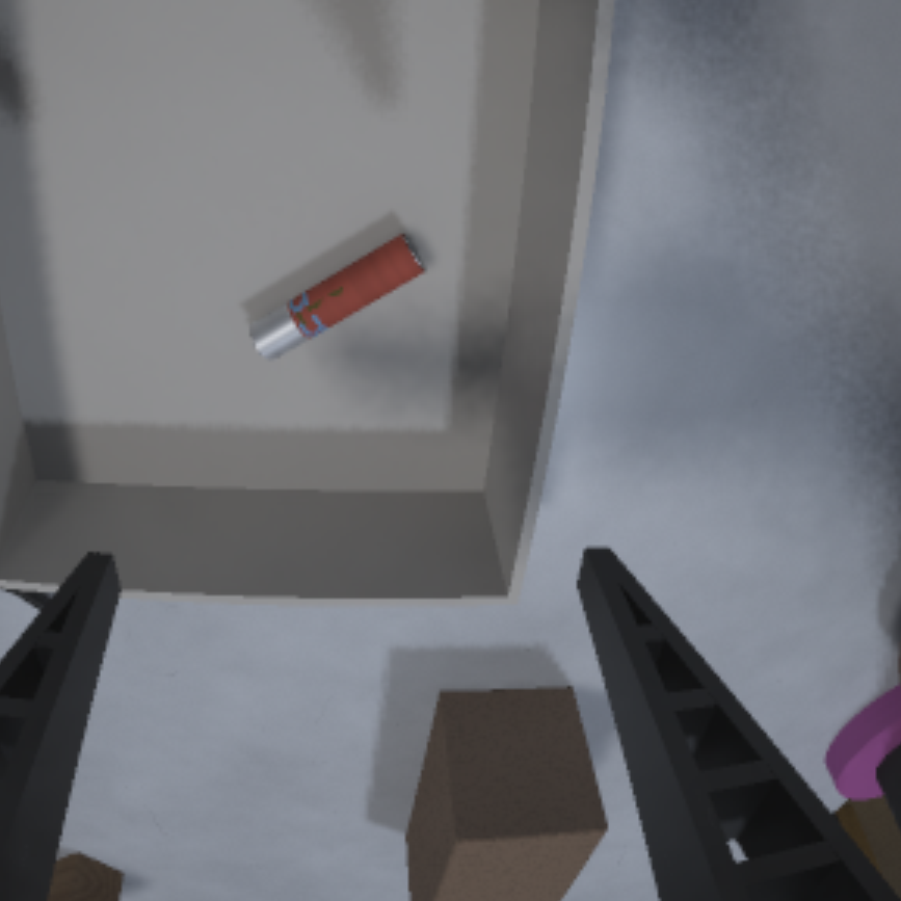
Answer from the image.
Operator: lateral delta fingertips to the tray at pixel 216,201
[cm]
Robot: Left by 3.0 centimeters
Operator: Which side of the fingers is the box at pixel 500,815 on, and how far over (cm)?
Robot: Right by 4.9 centimeters
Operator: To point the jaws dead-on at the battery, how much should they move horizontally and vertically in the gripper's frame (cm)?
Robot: Left by 0.2 centimeters and up by 1.1 centimeters
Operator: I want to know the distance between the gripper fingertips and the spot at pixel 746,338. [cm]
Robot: 14.7 centimeters
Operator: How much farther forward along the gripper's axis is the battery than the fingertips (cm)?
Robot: 8.1 centimeters
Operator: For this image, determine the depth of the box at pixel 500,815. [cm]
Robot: 22.7 centimeters
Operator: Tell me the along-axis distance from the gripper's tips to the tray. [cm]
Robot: 9.0 centimeters
